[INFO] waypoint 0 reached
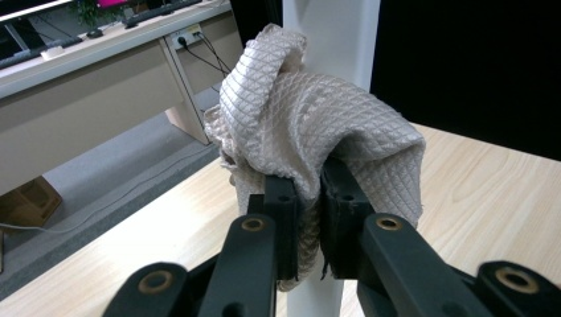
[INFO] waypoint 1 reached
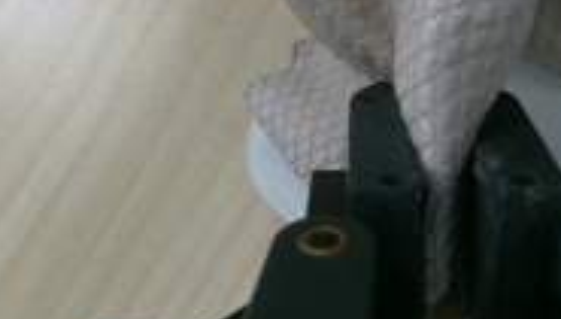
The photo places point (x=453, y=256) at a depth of 0.08 m.
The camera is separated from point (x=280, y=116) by 0.12 m.
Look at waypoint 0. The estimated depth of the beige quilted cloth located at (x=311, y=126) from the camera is 0.09 m.
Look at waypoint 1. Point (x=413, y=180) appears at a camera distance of 0.07 m.
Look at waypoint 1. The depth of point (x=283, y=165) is 0.13 m.
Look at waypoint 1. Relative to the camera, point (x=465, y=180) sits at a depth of 0.08 m.
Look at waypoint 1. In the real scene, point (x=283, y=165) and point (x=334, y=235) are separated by 0.07 m, point to point.
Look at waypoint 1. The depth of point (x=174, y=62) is 0.17 m.
